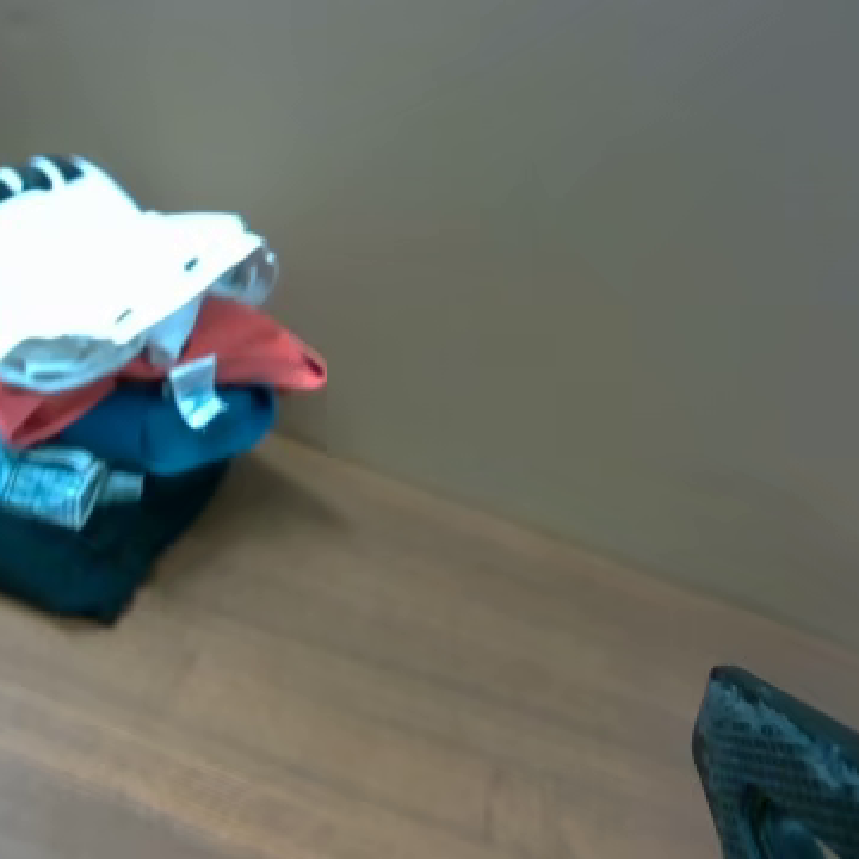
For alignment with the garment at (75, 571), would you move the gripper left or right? left
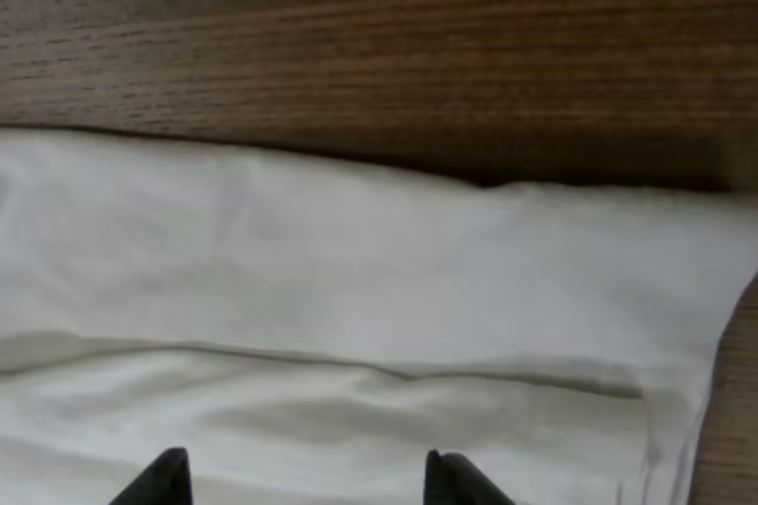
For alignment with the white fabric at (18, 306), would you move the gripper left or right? left
